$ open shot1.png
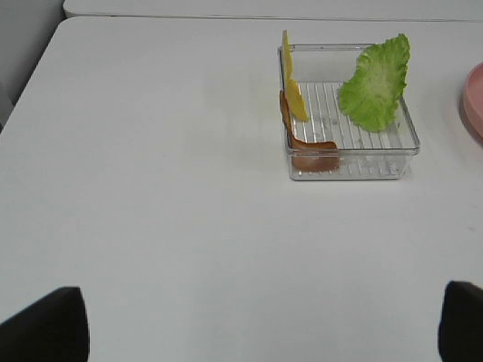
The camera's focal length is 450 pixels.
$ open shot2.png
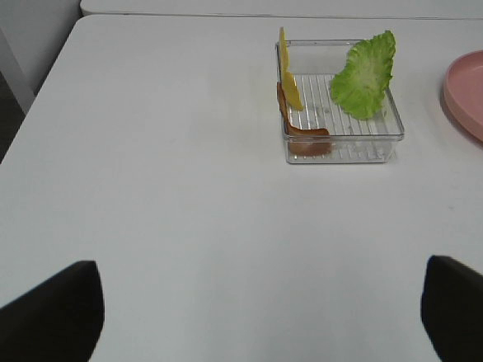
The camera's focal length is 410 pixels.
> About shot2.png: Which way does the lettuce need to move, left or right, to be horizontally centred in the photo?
Left
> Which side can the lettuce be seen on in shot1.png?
Right
